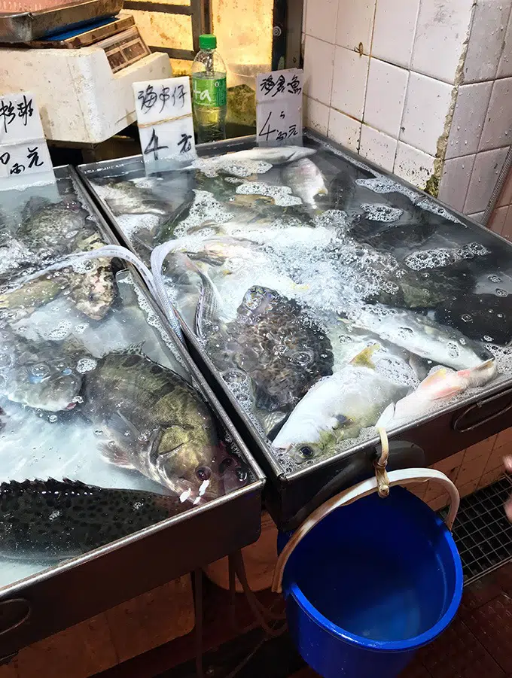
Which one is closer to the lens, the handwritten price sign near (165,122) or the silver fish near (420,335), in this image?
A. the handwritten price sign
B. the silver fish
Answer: B. the silver fish
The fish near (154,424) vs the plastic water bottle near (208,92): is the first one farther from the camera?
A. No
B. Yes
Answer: A. No
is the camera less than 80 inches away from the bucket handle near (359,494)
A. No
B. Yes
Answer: B. Yes
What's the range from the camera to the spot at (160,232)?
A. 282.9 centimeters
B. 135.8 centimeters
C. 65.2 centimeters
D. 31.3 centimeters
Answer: B. 135.8 centimeters
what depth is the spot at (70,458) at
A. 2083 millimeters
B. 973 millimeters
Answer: B. 973 millimeters
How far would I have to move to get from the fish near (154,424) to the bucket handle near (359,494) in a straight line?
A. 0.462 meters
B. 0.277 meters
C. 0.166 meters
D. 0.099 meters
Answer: B. 0.277 meters
